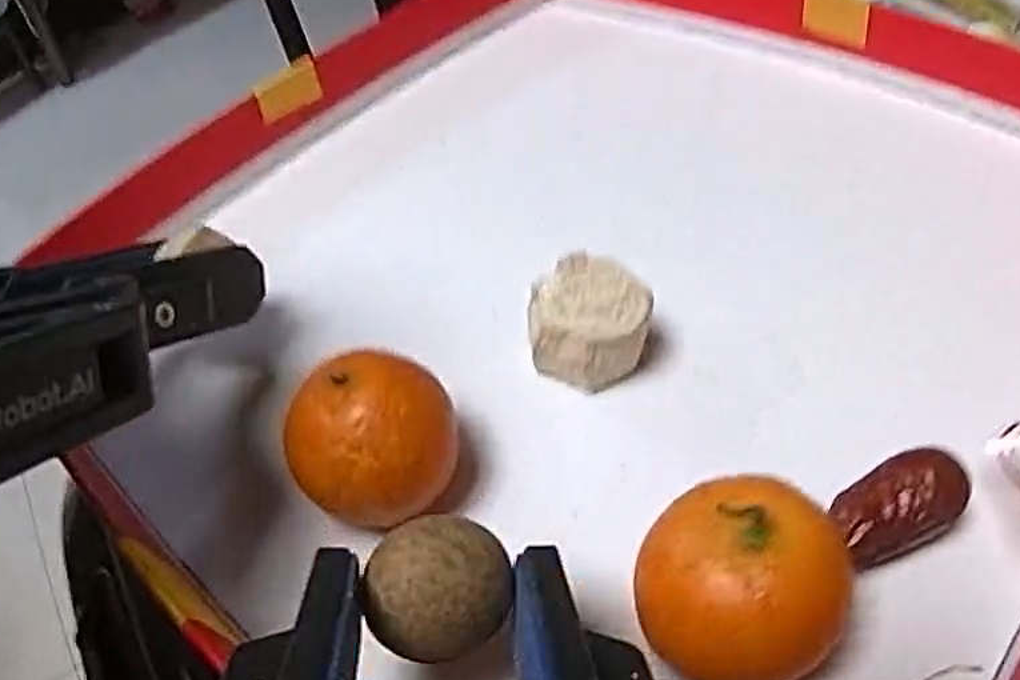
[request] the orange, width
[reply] Approximately 0.033 m.
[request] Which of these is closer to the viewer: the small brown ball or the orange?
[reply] The small brown ball.
